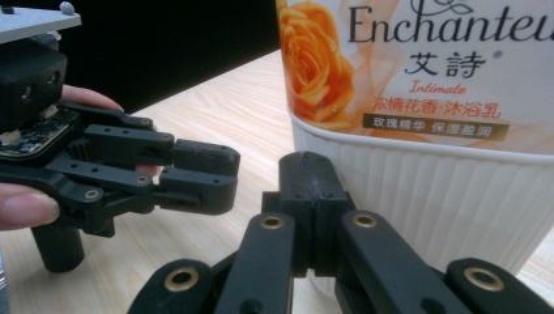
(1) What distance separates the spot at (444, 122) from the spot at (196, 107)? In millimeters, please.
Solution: Best guess: 340 mm.
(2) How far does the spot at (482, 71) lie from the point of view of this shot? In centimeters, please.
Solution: Around 8.4 cm.
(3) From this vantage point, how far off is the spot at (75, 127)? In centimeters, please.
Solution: Approximately 16.1 cm.
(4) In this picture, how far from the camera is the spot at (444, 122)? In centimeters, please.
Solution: It's 9.6 cm away.
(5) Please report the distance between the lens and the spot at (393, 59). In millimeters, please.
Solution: 91 mm or so.
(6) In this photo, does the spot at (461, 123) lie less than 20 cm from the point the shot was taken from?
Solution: Yes.
